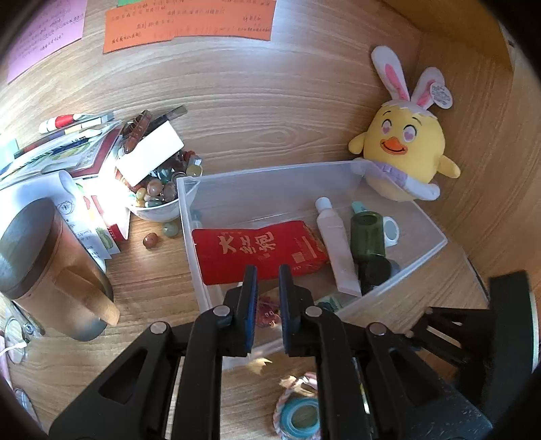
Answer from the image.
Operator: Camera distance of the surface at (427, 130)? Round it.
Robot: 0.23 m.
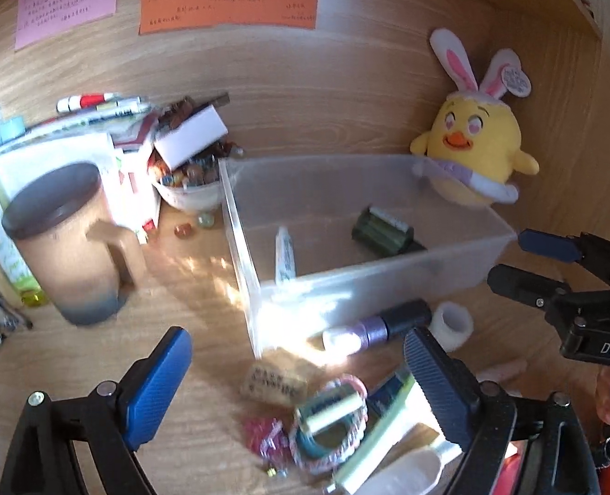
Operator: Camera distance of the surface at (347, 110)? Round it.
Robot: 0.37 m.
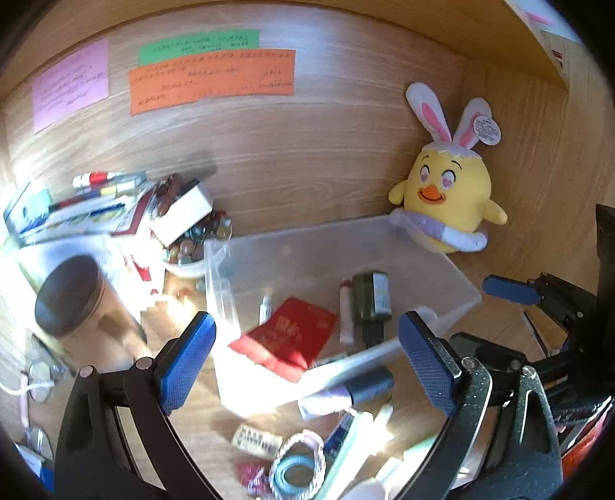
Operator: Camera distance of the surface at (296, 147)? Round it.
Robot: 0.31 m.
